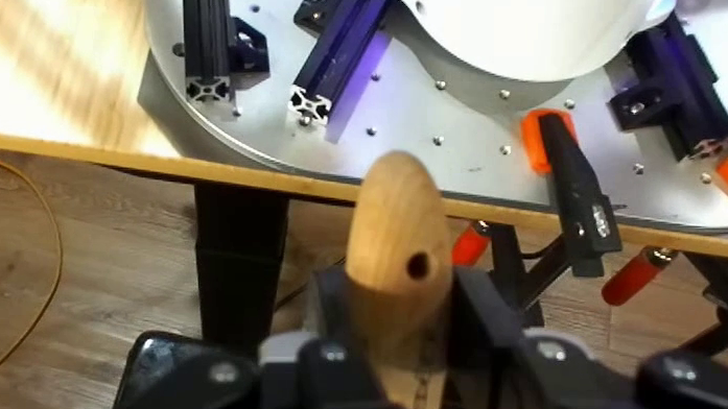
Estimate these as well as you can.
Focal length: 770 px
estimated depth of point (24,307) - 1.265 m
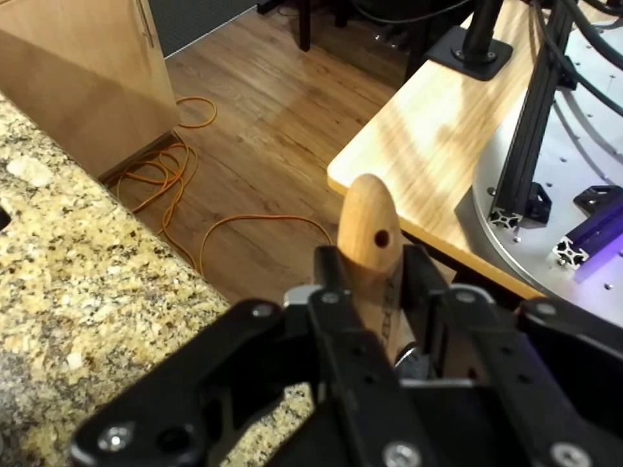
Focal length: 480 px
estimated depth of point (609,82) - 0.563 m
